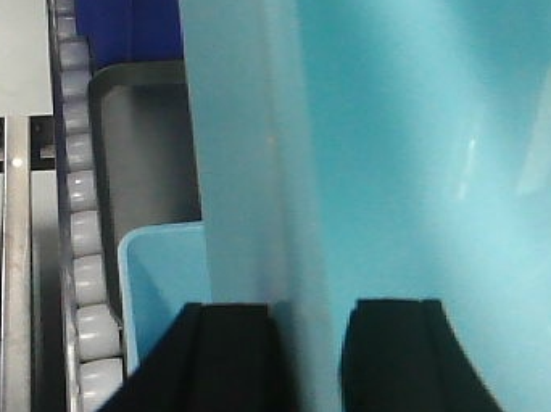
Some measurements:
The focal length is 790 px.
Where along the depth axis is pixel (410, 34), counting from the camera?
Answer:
Close to 21.4 cm.
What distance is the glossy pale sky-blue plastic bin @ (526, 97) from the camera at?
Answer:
Roughly 21.3 cm.
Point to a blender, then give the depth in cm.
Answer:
This image doesn't seem to have a blender in it.
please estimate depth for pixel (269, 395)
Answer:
That's 9.7 cm.
